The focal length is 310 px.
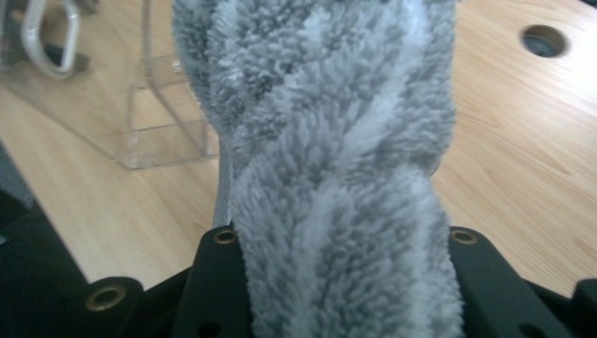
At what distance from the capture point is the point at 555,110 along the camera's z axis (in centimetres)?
31.2

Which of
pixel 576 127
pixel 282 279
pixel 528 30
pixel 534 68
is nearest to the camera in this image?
pixel 282 279

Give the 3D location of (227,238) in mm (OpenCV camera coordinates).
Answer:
(-19, 19, 83)

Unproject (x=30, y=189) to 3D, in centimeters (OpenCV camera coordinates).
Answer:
(-26.9, 2.1, 30.5)

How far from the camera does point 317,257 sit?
5.7 cm

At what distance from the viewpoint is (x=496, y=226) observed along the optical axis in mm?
271

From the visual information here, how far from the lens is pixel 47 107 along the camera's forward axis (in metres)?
0.342

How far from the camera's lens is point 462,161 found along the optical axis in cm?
29.6

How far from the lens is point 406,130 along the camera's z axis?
61 millimetres

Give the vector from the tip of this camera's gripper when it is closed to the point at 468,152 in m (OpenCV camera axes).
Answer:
(0.158, -0.022, 0.186)

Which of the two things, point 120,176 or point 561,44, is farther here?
point 561,44

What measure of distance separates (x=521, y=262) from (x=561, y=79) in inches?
8.25

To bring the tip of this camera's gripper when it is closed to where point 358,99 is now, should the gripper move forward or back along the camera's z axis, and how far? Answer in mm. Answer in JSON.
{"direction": "back", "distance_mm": 52}

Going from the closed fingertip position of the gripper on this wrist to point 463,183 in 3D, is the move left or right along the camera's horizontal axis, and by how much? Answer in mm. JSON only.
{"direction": "right", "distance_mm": 148}

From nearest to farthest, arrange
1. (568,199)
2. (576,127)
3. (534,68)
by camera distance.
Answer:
(568,199)
(576,127)
(534,68)

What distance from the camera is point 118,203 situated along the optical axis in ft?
0.967

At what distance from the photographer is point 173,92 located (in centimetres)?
34.2

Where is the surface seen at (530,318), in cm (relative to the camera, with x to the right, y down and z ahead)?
(4.2, 2.7, 5.5)

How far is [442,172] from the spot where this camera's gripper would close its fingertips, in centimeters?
22.2

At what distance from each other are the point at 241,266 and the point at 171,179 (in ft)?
0.840

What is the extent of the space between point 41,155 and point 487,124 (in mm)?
464

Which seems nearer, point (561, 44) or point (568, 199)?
point (568, 199)

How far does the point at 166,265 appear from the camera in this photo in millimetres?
270

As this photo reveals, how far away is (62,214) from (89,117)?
0.357 feet

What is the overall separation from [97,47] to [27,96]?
0.096 meters

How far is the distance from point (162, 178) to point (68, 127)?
13.1 cm

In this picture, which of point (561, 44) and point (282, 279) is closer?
point (282, 279)
